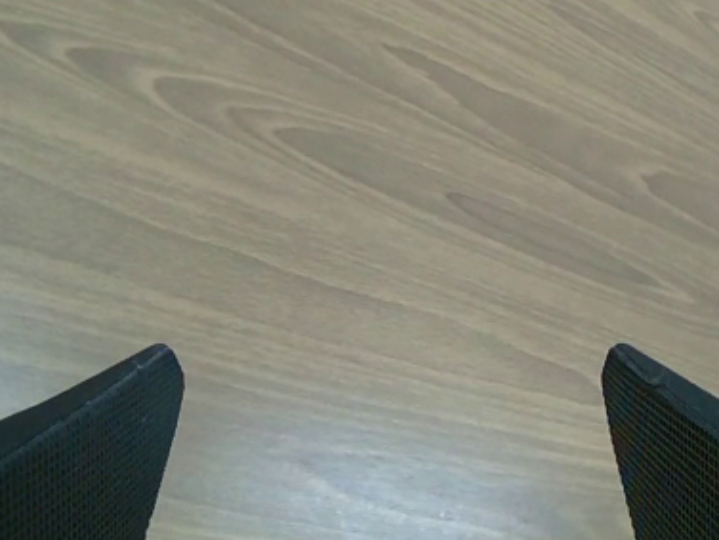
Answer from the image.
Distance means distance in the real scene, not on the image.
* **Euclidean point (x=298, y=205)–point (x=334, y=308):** 51 mm
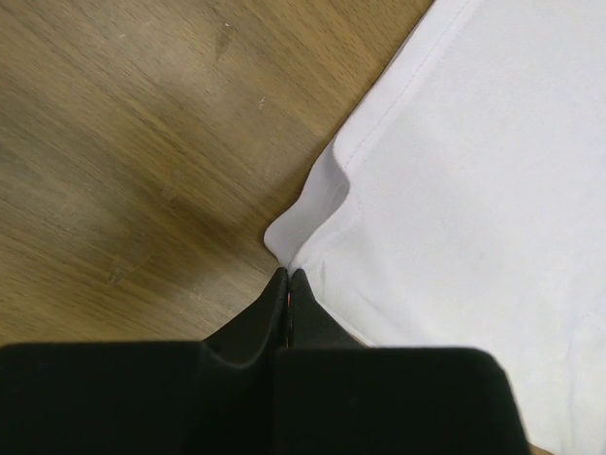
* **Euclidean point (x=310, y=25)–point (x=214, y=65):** 42 mm
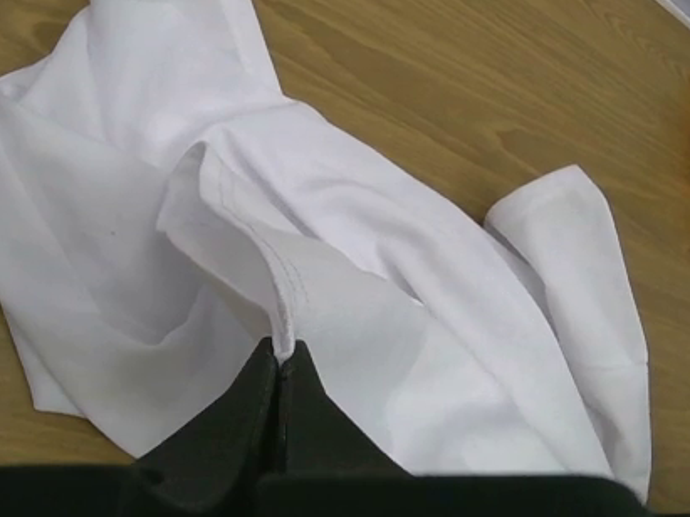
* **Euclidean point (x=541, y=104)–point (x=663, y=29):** 234 mm
